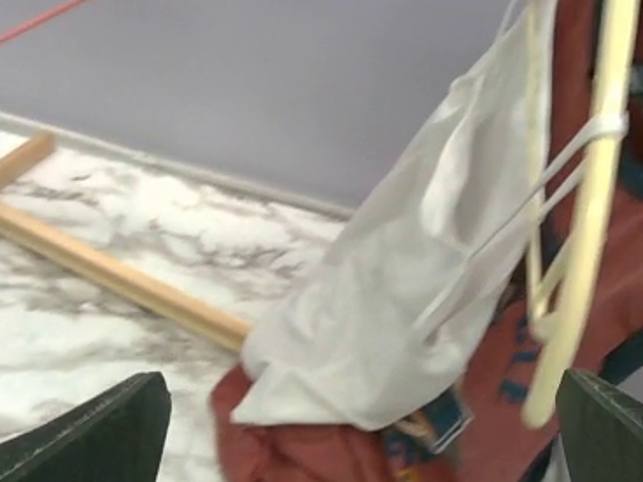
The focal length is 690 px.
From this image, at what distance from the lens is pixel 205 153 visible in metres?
0.851

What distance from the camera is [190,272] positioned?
0.737m

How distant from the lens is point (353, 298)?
23.35 inches

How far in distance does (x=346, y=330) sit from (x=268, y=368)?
2.84 inches

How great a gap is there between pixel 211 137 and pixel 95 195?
14.6cm

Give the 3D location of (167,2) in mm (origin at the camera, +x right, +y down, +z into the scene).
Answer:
(-154, -239, 731)

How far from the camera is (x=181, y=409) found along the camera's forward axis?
624 mm

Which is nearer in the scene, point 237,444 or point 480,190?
point 480,190

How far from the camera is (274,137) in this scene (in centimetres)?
81.6

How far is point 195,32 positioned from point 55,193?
9.13 inches

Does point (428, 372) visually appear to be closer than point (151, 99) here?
Yes

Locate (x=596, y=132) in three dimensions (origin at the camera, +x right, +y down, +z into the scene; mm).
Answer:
(104, -41, 255)

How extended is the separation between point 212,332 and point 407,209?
0.768ft

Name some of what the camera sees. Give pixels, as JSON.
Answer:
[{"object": "hanger", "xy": [596, 188]}]

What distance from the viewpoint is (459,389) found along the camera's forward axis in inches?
17.43

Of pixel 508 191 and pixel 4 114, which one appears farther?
pixel 4 114

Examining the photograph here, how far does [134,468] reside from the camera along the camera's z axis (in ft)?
0.425

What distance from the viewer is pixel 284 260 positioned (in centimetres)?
77.2
